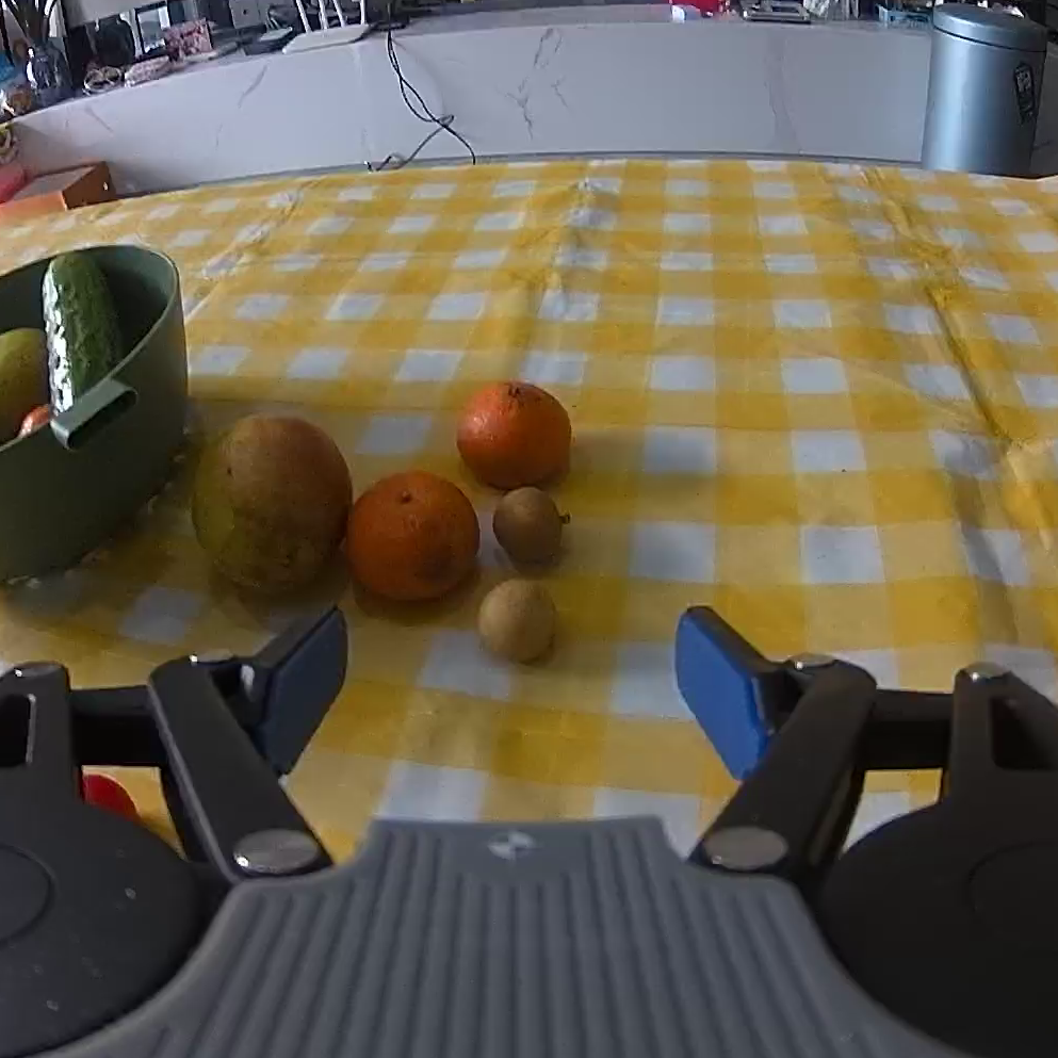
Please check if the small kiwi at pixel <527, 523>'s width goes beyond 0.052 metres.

No

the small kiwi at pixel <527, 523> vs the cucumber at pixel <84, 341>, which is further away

cucumber

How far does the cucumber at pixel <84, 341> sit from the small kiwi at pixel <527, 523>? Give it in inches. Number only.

8.6

